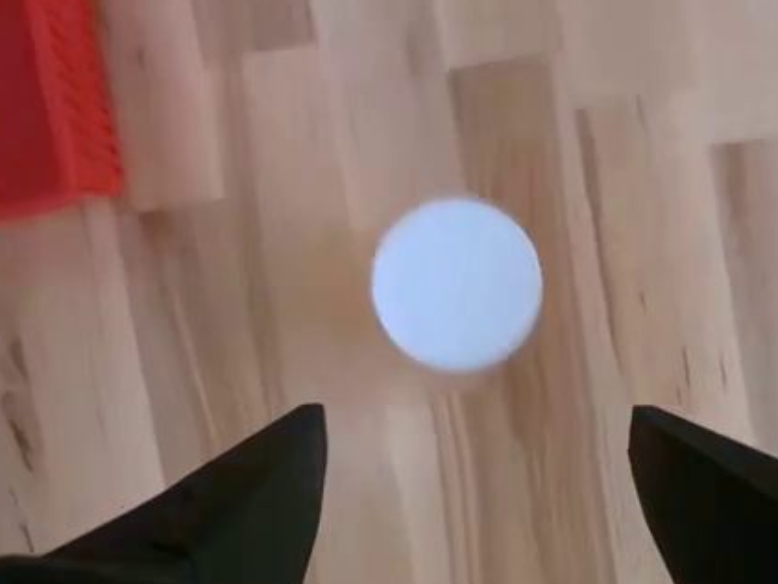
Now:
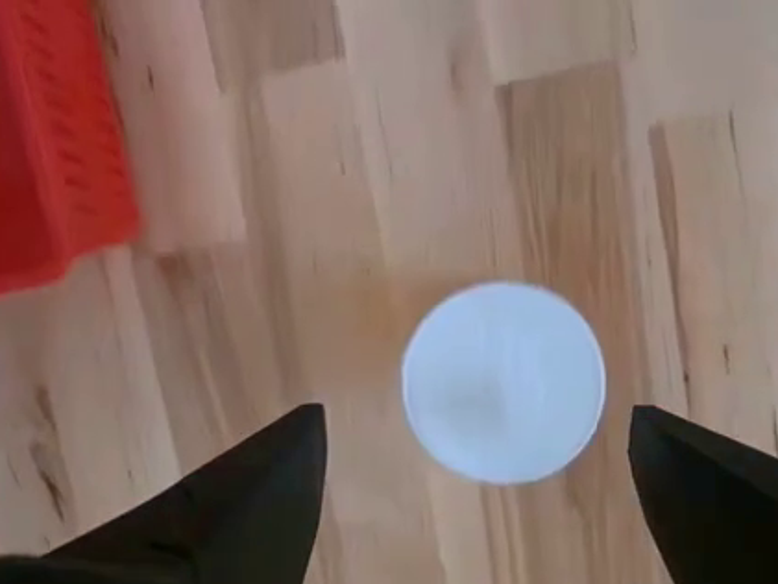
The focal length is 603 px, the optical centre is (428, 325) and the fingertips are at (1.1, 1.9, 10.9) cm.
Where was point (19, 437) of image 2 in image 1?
out of view
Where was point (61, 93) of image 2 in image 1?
[65, 49]
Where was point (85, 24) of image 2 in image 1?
[83, 0]
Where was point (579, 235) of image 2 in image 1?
[518, 199]
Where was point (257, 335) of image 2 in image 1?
[232, 287]
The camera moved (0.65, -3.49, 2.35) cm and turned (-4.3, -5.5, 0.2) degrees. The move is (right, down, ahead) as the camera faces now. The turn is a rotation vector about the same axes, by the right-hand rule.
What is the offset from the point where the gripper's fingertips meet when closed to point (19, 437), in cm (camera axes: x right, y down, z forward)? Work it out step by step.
In image 1: out of view, so can't triangulate
Estimated depth ≈ 22.1 cm
Right of the camera ≈ -15.2 cm
Down from the camera ≈ 4.2 cm
From the fingertips = (right, down, depth) − fingertips = (-15.2, 4.2, 22.1) − (1.1, 1.9, 10.9) = (-16.3, 2.3, 11.2) cm
Between the fingers? no
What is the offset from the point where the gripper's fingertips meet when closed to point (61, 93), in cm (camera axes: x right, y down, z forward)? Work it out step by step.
In image 1: (65, 49)
Lens distortion: small
Without the rotation = (65, 49) rotated by (4.3, 5.5, -0.2) degrees = (127, 10)
Parallax in y = 10 − 93 = -83 px
Pixels from centre = 10 − 325 = -315 px
Depth = (focal length × move down − pixels from centre × move ahead) ÷ parallax = (603 × (-3.49) − (-315) × 2.35) ÷ (-83) = (-2104.47 − (-740.25)) ÷ (-83) = -1364.22 ÷ (-83) = 16.4 cm
Right of the camera = (x − centre x) × depth ÷ focal length = (61 − 428) × 16.4 ÷ 603 = -10.0 cm
Down from the camera = (y − centre y) × depth ÷ focal length = (93 − 325) × 16.4 ÷ 603 = -6.3 cm
From the fingertips = (right, down, depth) − fingertips = (-10.0, -6.3, 16.4) − (1.1, 1.9, 10.9) = (-11.1, -8.2, 5.5) cm
Between the fingers? no
